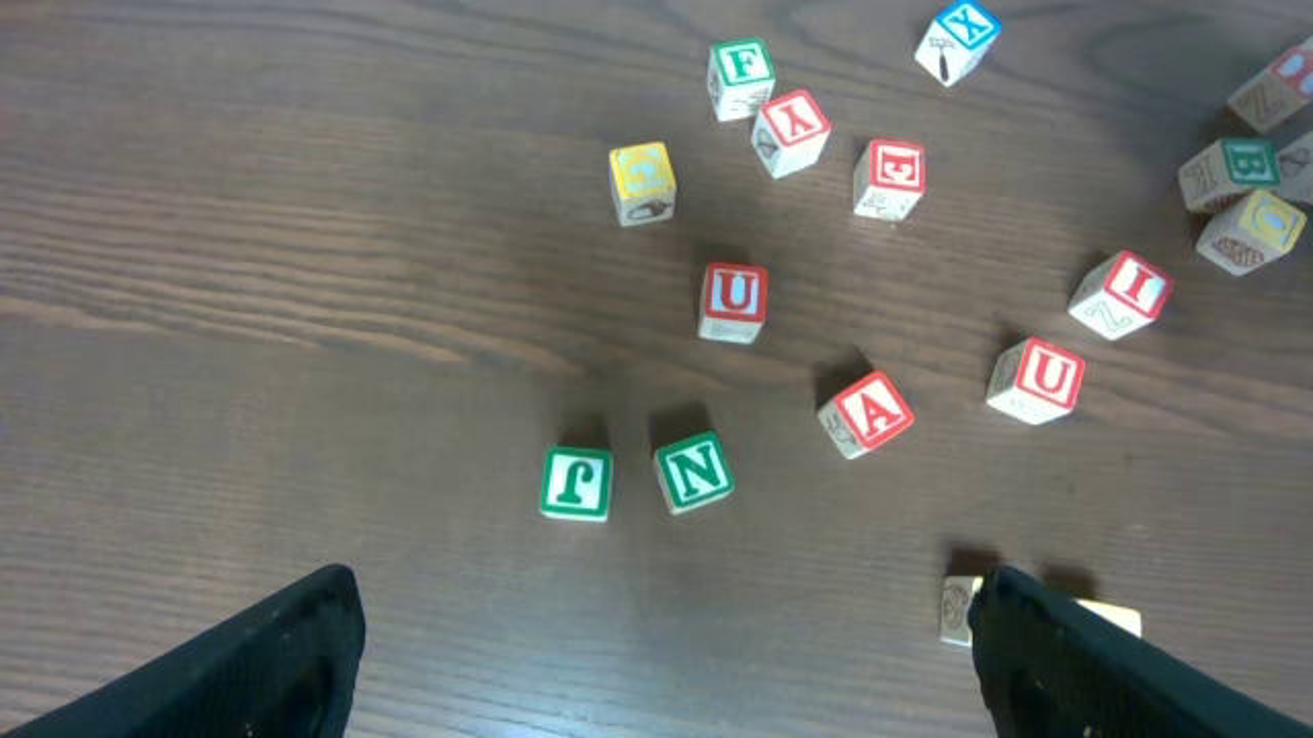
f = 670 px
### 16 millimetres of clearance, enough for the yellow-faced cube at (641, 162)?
Nope

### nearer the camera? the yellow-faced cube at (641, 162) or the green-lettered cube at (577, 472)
The green-lettered cube

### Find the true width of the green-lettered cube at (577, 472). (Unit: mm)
31 millimetres

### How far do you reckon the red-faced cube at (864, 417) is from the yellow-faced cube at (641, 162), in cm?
17.3 centimetres

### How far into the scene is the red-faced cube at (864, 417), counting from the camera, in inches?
12.5 inches

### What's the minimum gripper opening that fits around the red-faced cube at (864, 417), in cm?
4.0 centimetres

